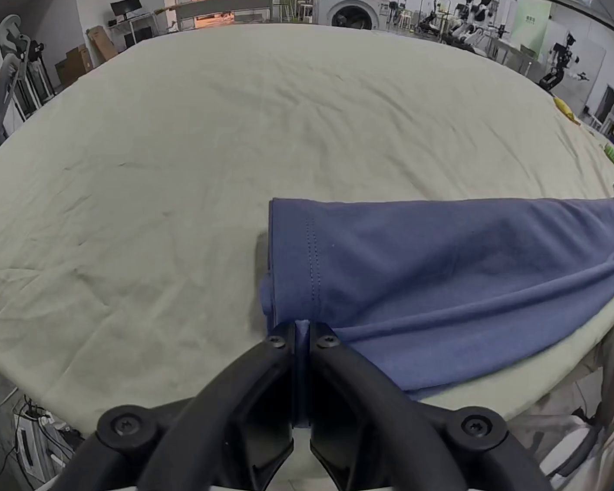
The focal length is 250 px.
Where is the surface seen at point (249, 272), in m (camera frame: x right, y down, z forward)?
(-0.034, 0.017, 0.143)

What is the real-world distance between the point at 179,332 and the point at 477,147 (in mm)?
351

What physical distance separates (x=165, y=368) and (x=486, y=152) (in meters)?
0.374

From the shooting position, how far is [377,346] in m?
0.102

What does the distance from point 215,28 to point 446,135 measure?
0.957m

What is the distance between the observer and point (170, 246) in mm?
143

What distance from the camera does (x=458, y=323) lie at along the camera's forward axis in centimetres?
11.7

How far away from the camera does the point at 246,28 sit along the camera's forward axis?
0.612m

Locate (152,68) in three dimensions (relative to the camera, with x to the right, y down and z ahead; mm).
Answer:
(-325, -361, 353)

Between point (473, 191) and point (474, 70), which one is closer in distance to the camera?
point (473, 191)

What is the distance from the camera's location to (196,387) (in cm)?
11.5

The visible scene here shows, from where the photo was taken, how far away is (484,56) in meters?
2.919

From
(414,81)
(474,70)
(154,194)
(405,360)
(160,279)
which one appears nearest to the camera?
(405,360)

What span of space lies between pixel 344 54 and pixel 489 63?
0.879 metres

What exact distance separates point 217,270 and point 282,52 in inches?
18.82

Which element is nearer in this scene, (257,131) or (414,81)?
(257,131)

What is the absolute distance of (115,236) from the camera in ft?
0.457

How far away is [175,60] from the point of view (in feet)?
1.221

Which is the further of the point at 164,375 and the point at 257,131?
the point at 257,131

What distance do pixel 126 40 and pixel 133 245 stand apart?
6.416m

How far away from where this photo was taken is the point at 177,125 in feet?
0.709

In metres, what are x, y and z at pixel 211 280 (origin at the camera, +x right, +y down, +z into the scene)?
(-0.056, 0.021, 0.138)

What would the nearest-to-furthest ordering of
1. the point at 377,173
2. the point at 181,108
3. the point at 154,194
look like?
1. the point at 154,194
2. the point at 377,173
3. the point at 181,108
